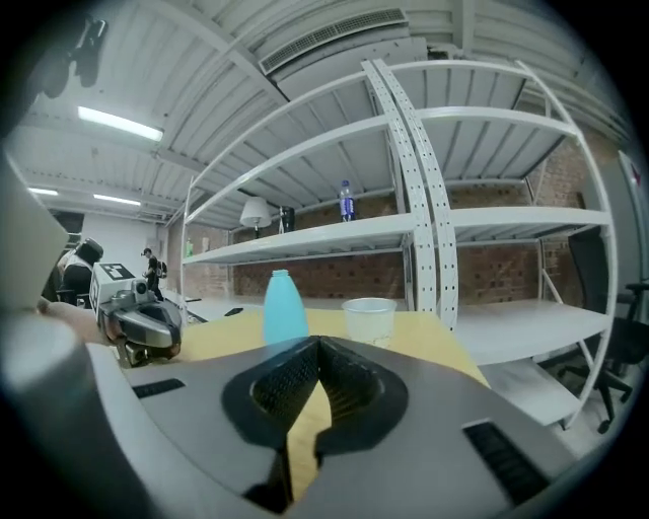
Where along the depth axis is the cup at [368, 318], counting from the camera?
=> around 19.0 cm
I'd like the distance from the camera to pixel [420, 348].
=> around 21.3 cm
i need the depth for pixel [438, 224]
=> around 36.8 cm
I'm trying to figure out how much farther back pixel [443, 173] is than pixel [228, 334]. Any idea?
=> around 42.4 cm
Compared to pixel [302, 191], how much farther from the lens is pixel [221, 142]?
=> around 72.6 cm
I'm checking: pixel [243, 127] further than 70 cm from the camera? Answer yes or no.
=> yes
